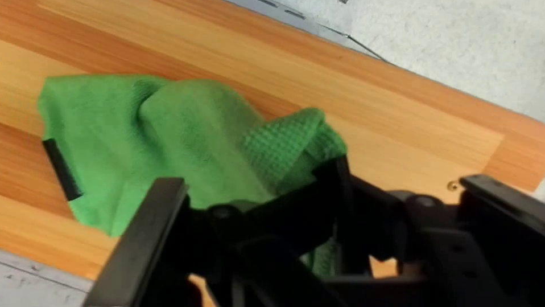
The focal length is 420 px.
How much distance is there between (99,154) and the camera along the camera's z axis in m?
0.278

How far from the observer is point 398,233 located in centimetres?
10.5

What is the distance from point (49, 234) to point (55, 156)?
3.48 inches

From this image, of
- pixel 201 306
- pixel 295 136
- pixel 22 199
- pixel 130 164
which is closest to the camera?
pixel 201 306

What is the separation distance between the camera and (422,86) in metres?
0.281

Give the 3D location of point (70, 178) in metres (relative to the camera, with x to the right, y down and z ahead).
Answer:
(-0.142, 0.018, 0.289)

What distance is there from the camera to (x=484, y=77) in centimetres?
85.2

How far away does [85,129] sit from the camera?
0.275 meters

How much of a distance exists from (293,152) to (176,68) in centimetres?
14.5

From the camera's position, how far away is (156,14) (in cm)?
26.3

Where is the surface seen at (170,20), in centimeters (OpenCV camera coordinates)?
(-6.6, -8.6, 26.4)

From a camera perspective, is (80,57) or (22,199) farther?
(22,199)

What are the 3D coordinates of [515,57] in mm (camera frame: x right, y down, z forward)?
(479, -190, 837)

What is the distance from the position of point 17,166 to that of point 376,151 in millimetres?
267

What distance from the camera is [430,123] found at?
29.0 cm

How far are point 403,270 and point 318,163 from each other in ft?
0.225

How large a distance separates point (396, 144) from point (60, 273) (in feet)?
0.959

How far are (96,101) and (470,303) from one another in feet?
0.807

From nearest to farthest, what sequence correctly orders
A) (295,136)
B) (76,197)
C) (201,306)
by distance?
(201,306) → (295,136) → (76,197)

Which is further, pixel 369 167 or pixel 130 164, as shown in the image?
pixel 369 167

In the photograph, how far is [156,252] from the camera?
96 millimetres

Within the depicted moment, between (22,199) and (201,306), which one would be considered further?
(22,199)

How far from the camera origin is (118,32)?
0.880 feet
